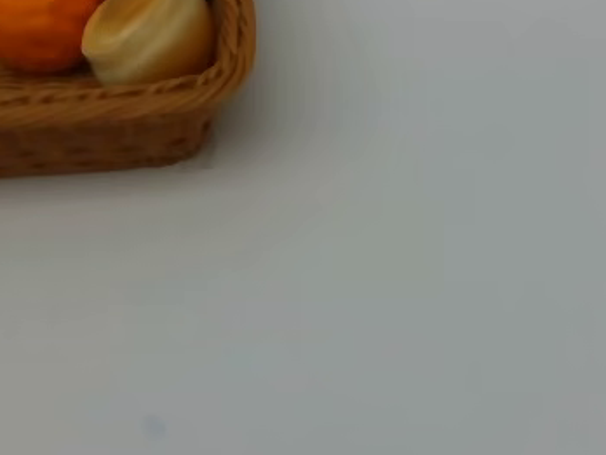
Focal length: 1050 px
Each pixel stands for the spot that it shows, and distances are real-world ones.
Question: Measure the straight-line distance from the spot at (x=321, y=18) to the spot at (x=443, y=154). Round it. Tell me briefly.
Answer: 13 cm or so.

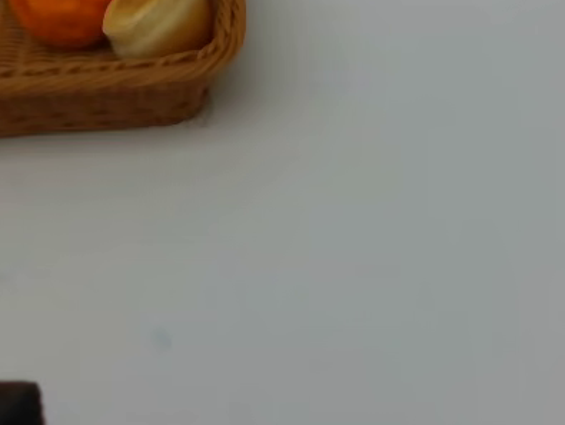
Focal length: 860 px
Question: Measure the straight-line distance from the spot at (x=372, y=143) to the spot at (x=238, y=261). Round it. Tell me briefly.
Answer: 11 cm or so.

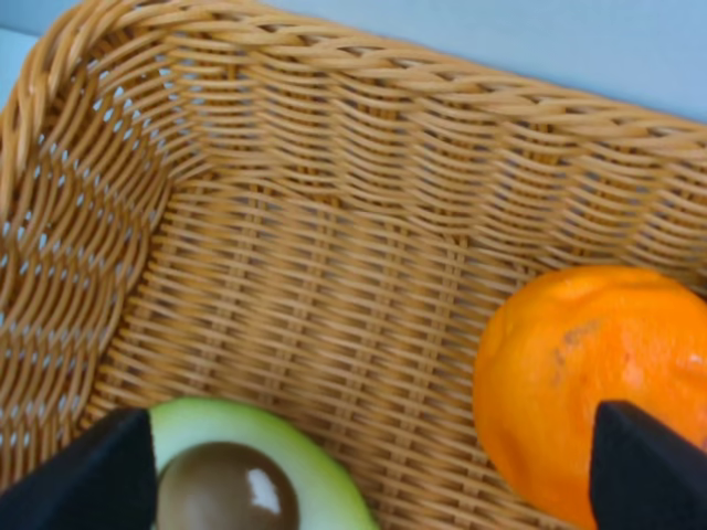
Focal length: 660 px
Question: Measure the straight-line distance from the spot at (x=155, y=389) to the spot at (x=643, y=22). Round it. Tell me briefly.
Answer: 21 cm or so.

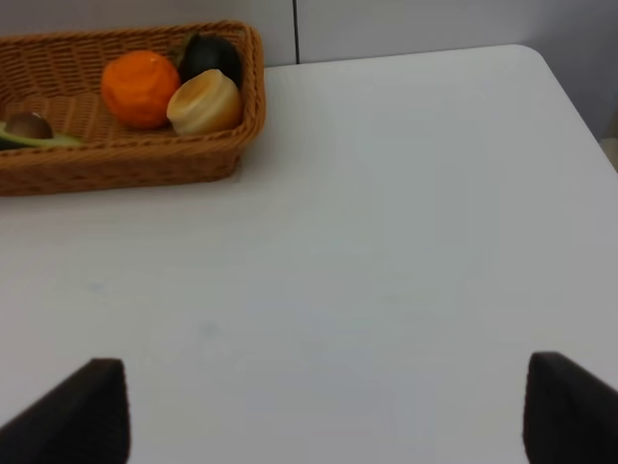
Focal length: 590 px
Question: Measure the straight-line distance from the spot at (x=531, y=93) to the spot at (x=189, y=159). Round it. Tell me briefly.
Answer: 34 cm or so.

